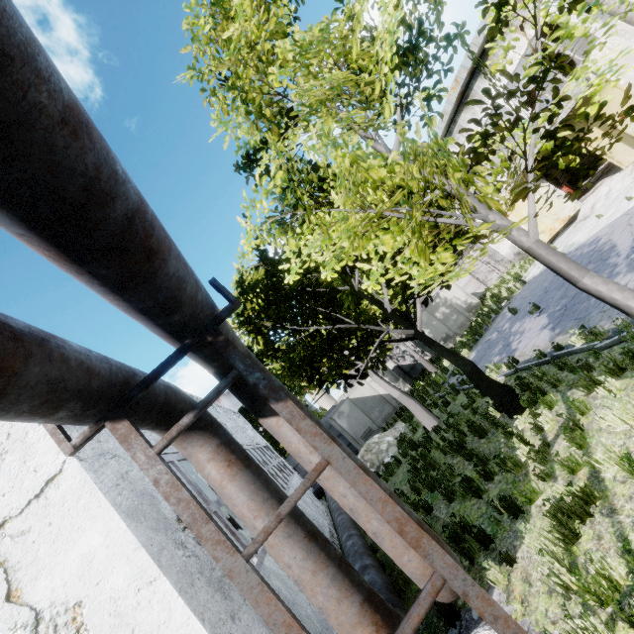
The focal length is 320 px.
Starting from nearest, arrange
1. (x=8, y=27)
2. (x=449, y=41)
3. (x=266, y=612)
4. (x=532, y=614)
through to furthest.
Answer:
1. (x=8, y=27)
2. (x=266, y=612)
3. (x=532, y=614)
4. (x=449, y=41)

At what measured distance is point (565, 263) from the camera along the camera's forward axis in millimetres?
4305

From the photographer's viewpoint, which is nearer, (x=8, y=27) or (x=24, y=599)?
(x=8, y=27)

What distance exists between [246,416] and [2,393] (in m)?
26.7

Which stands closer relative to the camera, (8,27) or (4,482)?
(8,27)

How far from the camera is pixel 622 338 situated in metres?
6.35

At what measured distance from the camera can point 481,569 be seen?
5250mm

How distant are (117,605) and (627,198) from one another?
64.9ft

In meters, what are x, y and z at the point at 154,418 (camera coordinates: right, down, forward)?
(-1.70, 1.06, 3.31)

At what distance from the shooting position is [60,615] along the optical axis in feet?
9.96

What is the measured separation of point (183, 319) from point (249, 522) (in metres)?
2.75

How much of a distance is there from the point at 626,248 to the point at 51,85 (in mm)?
13956

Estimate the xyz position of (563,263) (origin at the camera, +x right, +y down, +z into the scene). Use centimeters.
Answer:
(335, -73, 431)

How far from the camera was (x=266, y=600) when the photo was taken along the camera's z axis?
7.03ft

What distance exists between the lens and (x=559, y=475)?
210 inches

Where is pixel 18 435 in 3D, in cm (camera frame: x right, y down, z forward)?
(-338, 134, 359)

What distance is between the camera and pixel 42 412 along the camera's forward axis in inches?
77.9

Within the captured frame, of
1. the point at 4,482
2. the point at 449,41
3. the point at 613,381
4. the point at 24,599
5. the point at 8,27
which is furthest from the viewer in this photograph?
the point at 613,381

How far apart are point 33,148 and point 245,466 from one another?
3813mm

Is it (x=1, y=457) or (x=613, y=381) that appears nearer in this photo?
(x=1, y=457)

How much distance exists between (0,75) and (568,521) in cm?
642

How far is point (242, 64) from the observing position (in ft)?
15.5

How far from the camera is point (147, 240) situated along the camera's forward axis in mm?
1740
